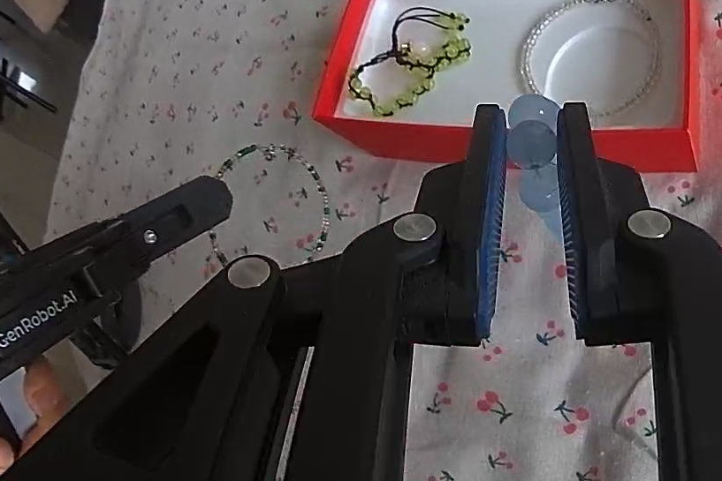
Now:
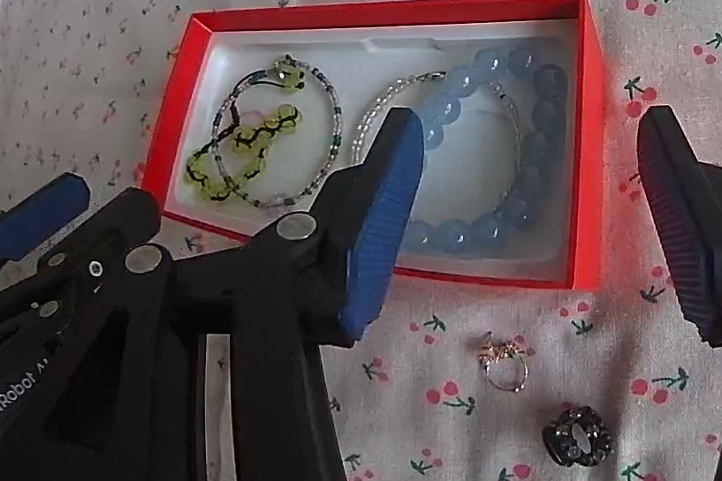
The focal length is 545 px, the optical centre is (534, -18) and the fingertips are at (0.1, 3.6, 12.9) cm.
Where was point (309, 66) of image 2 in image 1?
[462, 16]
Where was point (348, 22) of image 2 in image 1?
out of view
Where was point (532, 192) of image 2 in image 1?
[657, 91]
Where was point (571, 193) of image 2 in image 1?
[683, 92]
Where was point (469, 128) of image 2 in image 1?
[608, 41]
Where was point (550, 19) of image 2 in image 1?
out of view
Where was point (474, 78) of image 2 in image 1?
[608, 5]
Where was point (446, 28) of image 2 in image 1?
out of view
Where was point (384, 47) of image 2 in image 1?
out of view
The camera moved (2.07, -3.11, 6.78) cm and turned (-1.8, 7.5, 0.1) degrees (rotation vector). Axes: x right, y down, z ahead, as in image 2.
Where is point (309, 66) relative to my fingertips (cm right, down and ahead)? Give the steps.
In image 1: (462, 16)
Lens distortion: too large to triangulate
Depth ≈ 20.4 cm
Right of the camera ≈ -9.1 cm
Down from the camera ≈ 3.4 cm
Offset = (right, down, depth) - fingertips = (-9.1, 3.4, 20.4) - (0.1, 3.6, 12.9) = (-9.2, -0.2, 7.5) cm
Would closing now pinch that exact spot? no
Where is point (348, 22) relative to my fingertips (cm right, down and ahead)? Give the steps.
In image 1: out of view, so can't triangulate
Depth ≈ 20.0 cm
Right of the camera ≈ -7.2 cm
Down from the camera ≈ 1.5 cm
Offset = (right, down, depth) - fingertips = (-7.2, 1.5, 20.0) - (0.1, 3.6, 12.9) = (-7.3, -2.1, 7.1) cm
Would closing now pinch that exact spot? no
